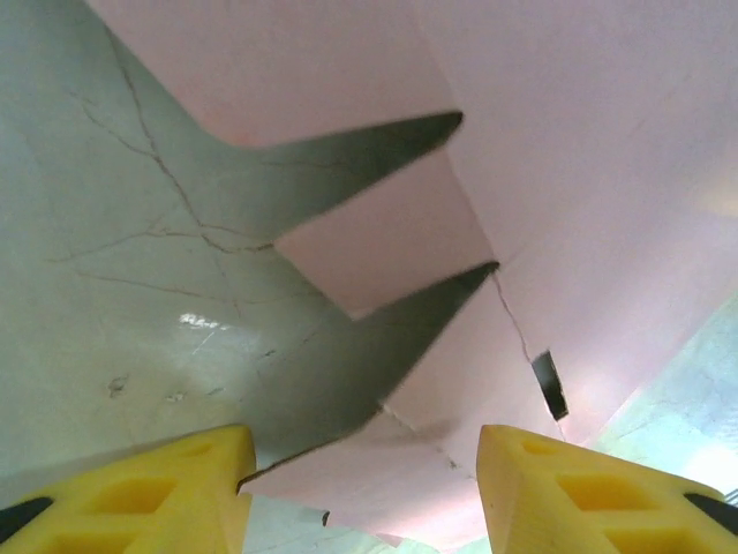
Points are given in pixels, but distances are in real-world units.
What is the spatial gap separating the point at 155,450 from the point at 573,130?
0.102 m

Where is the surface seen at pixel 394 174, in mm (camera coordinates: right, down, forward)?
(5, -17, 74)

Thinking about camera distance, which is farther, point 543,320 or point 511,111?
point 543,320

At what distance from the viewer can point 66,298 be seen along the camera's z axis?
0.205 ft

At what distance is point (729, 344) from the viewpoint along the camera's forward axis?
9.56 inches

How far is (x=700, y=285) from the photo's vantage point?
0.577 ft

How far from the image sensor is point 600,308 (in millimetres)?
137

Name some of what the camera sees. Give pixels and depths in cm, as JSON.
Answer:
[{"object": "table", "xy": [115, 289], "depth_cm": 6.5}, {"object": "paper box", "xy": [554, 173], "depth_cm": 9.7}]

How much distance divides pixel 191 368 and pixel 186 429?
0.55 inches

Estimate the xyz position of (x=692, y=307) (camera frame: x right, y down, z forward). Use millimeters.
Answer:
(135, 12, 183)

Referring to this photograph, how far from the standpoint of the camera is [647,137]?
0.361 ft

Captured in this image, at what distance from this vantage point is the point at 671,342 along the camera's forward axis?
0.624ft

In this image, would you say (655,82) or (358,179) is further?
(655,82)

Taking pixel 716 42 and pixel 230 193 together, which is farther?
pixel 716 42

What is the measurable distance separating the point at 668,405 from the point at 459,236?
0.722ft

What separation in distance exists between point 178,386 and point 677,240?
0.498 feet

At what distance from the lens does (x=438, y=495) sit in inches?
5.54

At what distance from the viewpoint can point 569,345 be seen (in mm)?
137
